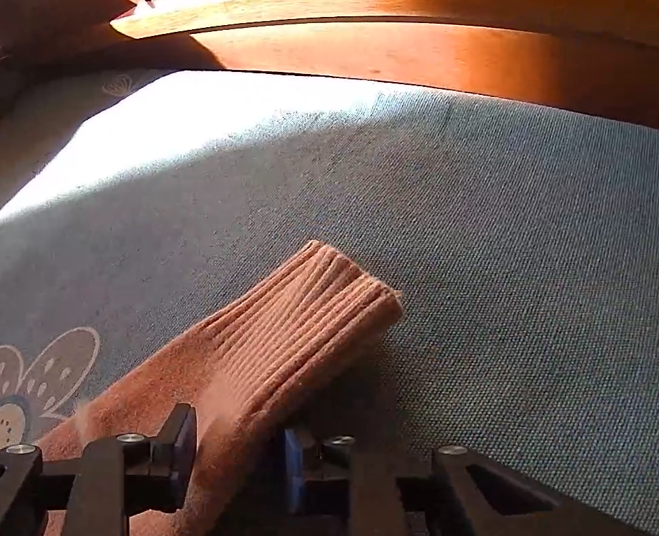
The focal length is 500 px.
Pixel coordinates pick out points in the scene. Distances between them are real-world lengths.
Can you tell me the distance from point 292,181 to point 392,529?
21.1 cm

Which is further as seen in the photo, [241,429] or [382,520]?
[241,429]

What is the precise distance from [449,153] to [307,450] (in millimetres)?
179

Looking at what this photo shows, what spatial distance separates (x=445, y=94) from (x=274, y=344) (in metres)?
0.19

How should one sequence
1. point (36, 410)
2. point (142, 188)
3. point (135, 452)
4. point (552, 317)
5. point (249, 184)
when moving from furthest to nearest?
point (142, 188) → point (249, 184) → point (36, 410) → point (552, 317) → point (135, 452)

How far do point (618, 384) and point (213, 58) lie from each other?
385 mm

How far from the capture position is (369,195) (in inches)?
9.11

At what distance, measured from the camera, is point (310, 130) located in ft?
0.94

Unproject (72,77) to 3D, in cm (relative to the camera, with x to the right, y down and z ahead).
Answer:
(-32.1, -25.4, 56.2)

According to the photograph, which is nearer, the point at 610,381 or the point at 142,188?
the point at 610,381

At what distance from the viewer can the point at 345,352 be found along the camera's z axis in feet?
0.44

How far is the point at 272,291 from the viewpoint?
0.543 ft

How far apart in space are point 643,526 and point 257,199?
22.4cm

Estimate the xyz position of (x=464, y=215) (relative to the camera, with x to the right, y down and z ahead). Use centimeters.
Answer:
(5.7, -2.2, 20.8)

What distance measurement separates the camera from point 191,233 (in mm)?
259

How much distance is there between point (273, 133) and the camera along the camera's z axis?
298 mm

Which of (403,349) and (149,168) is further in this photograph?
(149,168)

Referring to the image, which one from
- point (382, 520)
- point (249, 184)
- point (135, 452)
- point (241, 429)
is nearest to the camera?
point (382, 520)

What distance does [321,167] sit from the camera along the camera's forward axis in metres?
0.26

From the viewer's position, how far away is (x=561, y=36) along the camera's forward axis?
21.4cm

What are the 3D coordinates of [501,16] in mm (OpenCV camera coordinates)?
(91, -126, 224)

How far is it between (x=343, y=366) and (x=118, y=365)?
127 mm

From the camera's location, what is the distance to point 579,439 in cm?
13.4
